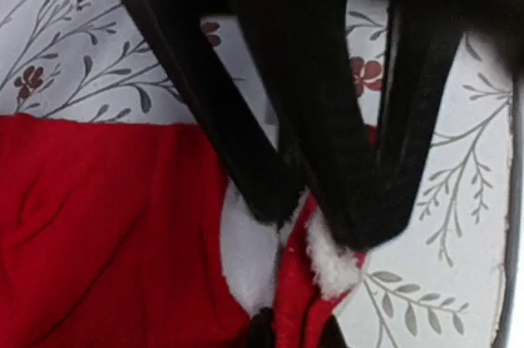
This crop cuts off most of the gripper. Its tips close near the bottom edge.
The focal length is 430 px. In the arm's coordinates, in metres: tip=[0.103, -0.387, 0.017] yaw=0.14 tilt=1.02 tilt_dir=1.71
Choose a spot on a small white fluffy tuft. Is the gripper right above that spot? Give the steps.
Small white fluffy tuft: pixel (337, 272)
Spot straight below the gripper: (294, 331)
Gap right in the picture ≈ 0.009 m
Gap up in the picture ≈ 0.011 m
Picture right, in the arm's axes = (cos(yaw), sin(yaw)) = (cos(0.14), sin(0.14)) = (0.990, 0.140)
Picture up, in the arm's axes = (-sin(yaw), cos(yaw)) = (-0.140, 0.990)
Move = gap right × picture right + gap up × picture up = 0.009 × (0.990, 0.140) + 0.011 × (-0.140, 0.990) = (0.007, 0.012) m
New position = tip + move = (0.103, -0.387) + (0.007, 0.012) = (0.110, -0.375) m
Distance to move = √(0.007² + 0.012²) = 0.014 m
Lined up (within 0.02 m)? 0.014 < 0.02, so yes
